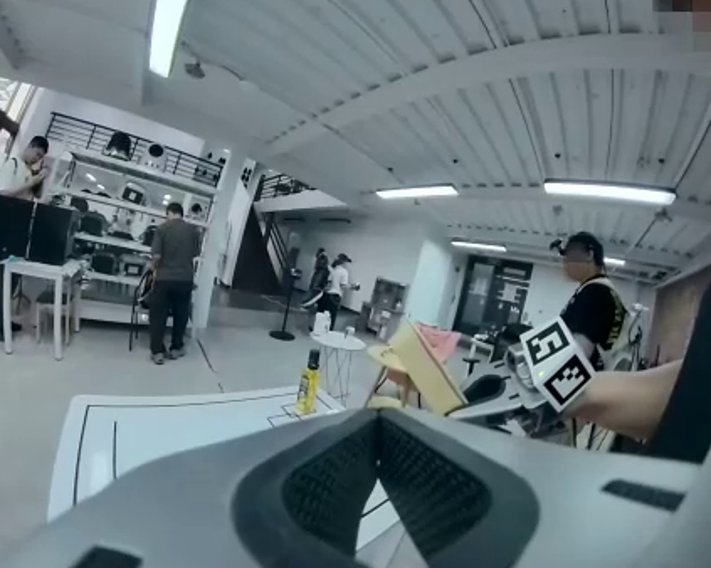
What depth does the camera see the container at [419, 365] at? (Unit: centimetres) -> Roughly 34.1 cm.
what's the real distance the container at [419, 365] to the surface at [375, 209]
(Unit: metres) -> Straight line: 4.903 m.
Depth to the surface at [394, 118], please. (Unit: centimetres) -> Around 229.1 cm.
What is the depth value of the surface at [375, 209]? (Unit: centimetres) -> Its depth is about 495.8 cm.
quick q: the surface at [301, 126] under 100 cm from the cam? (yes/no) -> No
